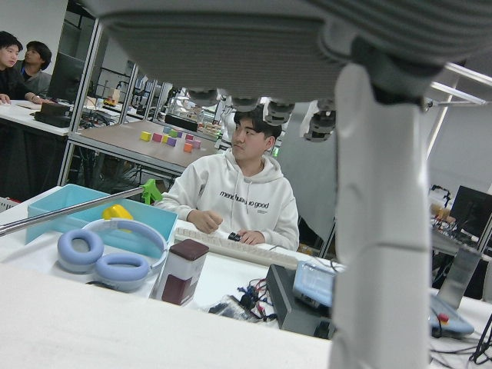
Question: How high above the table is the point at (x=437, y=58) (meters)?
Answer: 0.357 metres

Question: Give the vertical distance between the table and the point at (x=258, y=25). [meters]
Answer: 0.355 metres

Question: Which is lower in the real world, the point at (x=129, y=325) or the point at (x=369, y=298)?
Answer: The point at (x=129, y=325)

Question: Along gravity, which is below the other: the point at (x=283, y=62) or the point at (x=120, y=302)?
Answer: The point at (x=120, y=302)

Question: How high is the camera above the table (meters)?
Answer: 0.332 metres

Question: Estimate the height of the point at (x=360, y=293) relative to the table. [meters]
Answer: 0.306 metres

